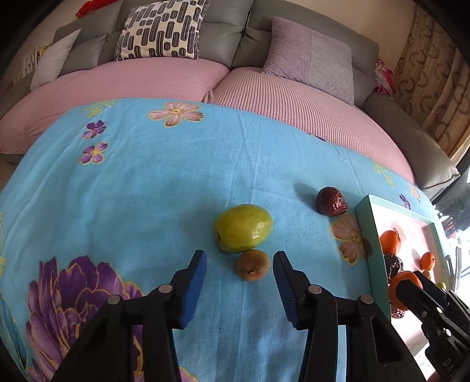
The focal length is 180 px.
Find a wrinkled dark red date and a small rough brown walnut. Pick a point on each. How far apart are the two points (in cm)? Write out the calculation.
Wrinkled dark red date: pixel (332, 201), depth ≈ 18.1 cm
Small rough brown walnut: pixel (252, 265), depth ≈ 12.9 cm
Difference across the image ≈ 10.5 cm
Depth difference = 18.1 − 12.9 = 5.2 cm
Straight-line distance = √(difference across the image² + depth difference²) = √(10.5² + 5.2²) = 11.7 cm
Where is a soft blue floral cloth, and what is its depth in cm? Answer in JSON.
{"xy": [146, 182], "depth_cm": 16.7}
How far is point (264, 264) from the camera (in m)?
0.130
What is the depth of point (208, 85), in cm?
42.8
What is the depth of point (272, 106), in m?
0.351
